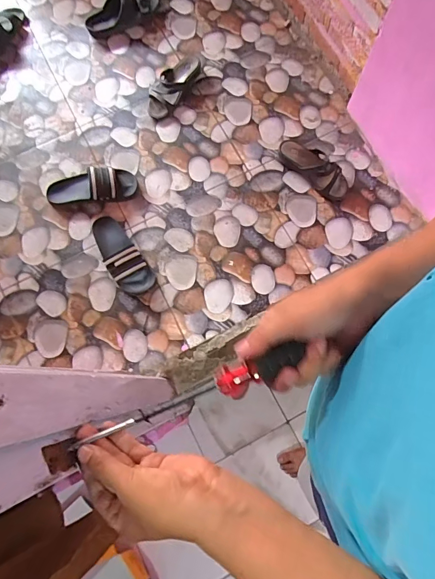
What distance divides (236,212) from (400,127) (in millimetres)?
496

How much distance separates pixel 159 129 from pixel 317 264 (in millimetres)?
644

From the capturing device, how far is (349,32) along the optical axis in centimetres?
99.8

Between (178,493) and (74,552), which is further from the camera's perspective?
(74,552)

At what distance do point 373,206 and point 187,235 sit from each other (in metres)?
0.545

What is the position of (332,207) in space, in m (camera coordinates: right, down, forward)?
(0.333, -0.239, 1.086)

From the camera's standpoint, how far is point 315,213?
3.581ft

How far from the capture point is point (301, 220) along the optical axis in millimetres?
1091

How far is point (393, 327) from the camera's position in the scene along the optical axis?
31.5 centimetres

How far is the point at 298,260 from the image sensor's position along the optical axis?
106.7cm

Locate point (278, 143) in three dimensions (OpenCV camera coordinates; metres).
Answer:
(0.188, -0.449, 1.148)

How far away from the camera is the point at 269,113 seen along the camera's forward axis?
1.170 meters

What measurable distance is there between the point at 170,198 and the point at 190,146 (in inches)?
7.21

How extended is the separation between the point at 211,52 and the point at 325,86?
1.278 ft

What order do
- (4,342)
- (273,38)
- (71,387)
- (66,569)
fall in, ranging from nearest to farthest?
(71,387)
(66,569)
(4,342)
(273,38)

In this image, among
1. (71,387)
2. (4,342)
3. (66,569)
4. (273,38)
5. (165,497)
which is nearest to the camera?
(165,497)

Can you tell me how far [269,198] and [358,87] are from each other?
39.3 cm

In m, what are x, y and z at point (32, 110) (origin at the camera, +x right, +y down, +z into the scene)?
(-0.596, -0.580, 1.245)

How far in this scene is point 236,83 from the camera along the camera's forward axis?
1.194 metres

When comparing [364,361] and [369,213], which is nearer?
[364,361]

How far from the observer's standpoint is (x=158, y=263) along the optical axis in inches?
43.01

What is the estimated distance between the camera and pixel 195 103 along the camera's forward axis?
1188mm
